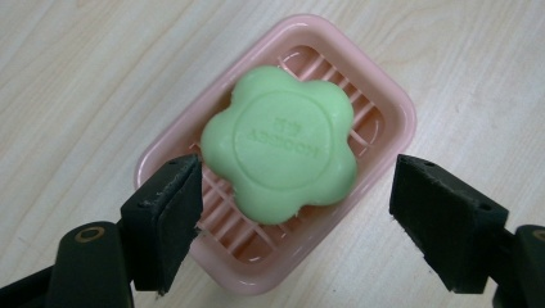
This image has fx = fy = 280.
Question: To pick up the green flower-shaped soap bar, how wide is it across? Answer in centimeters.
Answer: 6.3 centimeters

Question: Estimate the distance between the camera and the green flower-shaped soap bar. Answer in centimeters.
Answer: 10.8 centimeters

Question: From this vantage point, how far off is the pink soap dish? Answer in centimeters.
Answer: 13.9 centimeters

